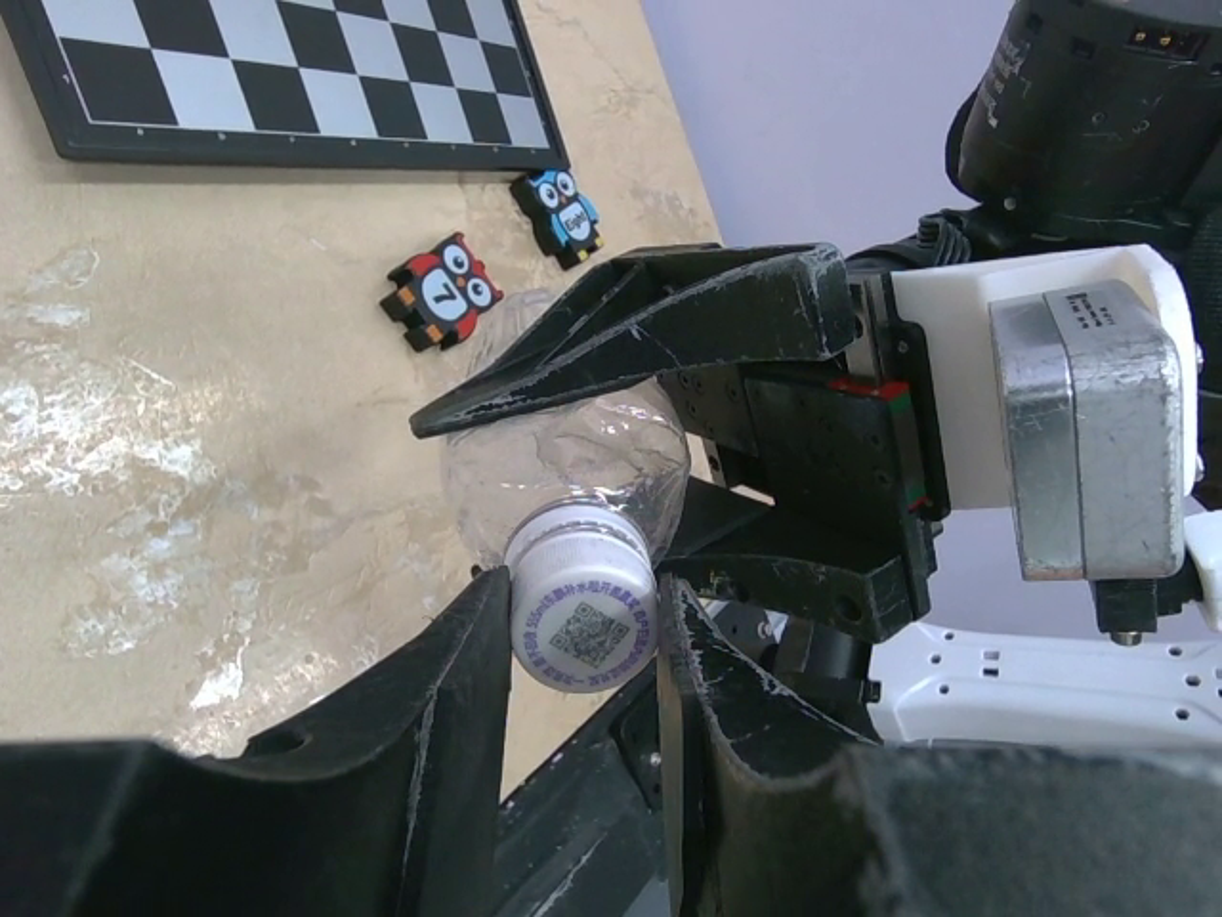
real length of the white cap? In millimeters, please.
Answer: 37 mm
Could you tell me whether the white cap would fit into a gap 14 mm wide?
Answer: no
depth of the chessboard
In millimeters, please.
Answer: 402 mm
